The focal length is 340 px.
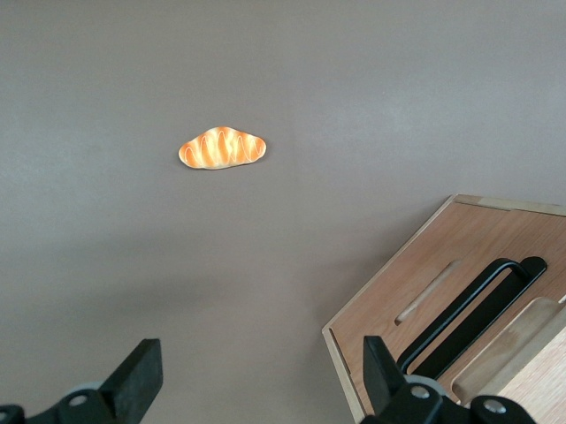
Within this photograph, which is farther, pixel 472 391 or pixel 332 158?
pixel 332 158

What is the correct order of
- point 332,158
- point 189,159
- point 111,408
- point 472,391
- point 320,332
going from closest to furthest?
point 111,408 < point 472,391 < point 189,159 < point 332,158 < point 320,332

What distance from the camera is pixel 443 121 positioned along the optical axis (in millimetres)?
575

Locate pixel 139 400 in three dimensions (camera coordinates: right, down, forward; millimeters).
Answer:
(-54, 68, 126)

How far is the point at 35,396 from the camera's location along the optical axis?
0.58m

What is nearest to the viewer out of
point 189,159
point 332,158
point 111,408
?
point 111,408

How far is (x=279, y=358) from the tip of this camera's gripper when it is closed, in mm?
489

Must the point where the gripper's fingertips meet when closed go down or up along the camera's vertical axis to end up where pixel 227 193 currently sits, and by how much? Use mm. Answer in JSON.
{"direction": "up", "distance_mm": 91}

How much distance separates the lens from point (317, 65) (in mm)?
548

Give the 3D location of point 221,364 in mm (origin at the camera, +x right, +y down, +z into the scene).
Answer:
(-113, 260, 603)

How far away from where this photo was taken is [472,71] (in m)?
0.57

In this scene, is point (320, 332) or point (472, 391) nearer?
point (472, 391)

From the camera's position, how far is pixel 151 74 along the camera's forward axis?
1.743ft

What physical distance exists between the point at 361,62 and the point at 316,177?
19.9 cm

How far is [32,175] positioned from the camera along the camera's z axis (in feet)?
1.76

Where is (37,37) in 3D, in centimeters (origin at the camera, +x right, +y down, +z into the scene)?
(-37.2, -27.0, 51.3)

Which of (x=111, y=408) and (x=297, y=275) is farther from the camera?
(x=297, y=275)

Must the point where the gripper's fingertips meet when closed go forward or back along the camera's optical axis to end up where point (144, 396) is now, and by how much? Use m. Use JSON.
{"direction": "back", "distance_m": 0.034}

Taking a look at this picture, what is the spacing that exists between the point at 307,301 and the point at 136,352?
19.10 inches

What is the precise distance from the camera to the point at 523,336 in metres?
0.30

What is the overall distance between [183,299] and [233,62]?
0.40 m

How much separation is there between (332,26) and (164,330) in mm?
575

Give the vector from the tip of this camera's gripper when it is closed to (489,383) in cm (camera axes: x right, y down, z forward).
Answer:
(18.7, 9.1, 12.9)

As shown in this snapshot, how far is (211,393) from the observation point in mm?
609

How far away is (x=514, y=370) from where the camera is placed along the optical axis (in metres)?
0.28

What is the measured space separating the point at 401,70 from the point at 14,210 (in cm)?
66.4

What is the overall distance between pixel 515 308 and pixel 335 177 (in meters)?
0.32
